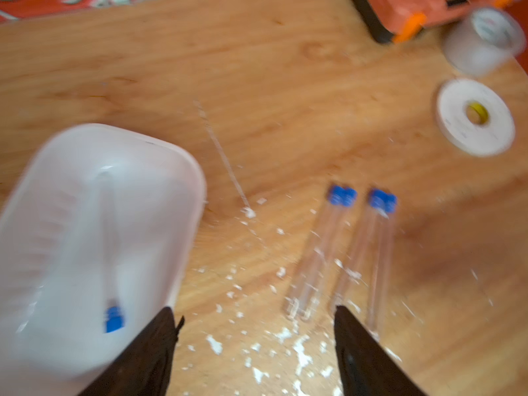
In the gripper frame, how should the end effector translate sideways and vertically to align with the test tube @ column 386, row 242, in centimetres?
Right by 16.9 centimetres, down by 9.6 centimetres.

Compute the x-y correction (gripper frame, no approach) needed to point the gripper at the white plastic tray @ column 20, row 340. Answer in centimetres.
Left by 22.0 centimetres, down by 12.3 centimetres.

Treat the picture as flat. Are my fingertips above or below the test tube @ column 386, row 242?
Below.

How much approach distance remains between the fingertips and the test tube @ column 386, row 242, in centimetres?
16.5 centimetres.

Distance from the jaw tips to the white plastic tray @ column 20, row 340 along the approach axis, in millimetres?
65 millimetres.

